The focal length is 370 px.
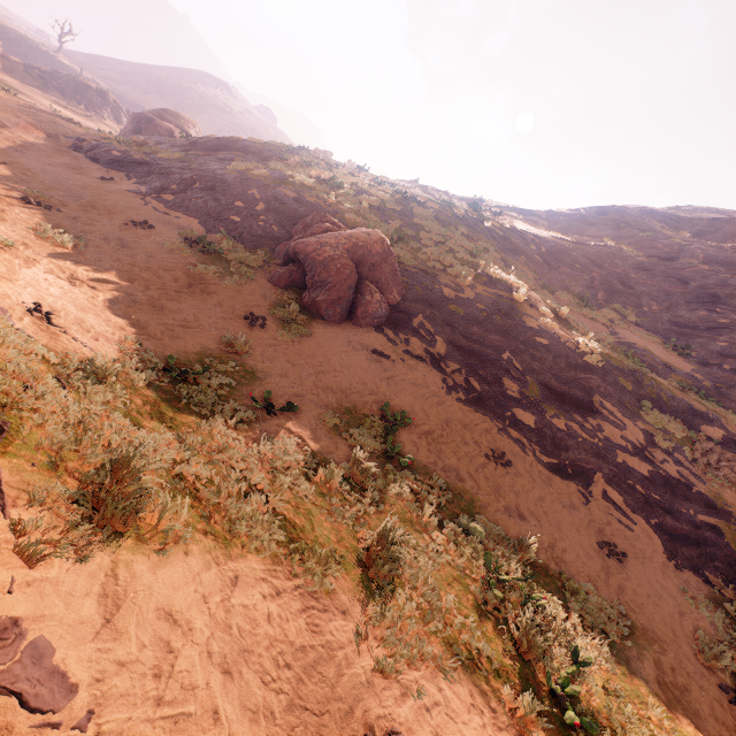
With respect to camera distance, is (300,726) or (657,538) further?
(657,538)

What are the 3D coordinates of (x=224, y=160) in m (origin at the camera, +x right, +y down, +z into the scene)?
(-7.59, -11.00, 19.50)

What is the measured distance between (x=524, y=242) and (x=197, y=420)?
78.3 ft

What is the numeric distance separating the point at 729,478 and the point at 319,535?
12016mm

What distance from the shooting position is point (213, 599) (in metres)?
2.91

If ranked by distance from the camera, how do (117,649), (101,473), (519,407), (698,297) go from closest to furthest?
1. (117,649)
2. (101,473)
3. (519,407)
4. (698,297)

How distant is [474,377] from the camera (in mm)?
10812

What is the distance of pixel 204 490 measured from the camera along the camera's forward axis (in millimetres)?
3871

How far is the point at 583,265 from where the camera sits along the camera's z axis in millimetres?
23156

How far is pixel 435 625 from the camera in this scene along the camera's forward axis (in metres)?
4.06

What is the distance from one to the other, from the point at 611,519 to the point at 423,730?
292 inches

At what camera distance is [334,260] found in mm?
11031

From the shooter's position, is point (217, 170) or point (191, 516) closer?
point (191, 516)

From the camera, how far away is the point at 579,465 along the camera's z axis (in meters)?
9.38

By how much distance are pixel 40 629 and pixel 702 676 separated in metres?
8.47

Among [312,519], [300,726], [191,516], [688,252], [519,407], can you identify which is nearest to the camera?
[300,726]

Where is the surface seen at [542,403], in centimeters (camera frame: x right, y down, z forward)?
(507, 102, 1071)

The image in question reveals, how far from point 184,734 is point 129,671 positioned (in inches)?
18.8

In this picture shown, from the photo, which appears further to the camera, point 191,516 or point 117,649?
point 191,516

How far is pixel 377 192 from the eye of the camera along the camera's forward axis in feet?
66.8

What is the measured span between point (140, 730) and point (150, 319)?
6807 millimetres

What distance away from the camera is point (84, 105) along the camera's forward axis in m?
45.0

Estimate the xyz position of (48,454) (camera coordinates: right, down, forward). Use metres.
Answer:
(-2.51, 0.68, 2.90)
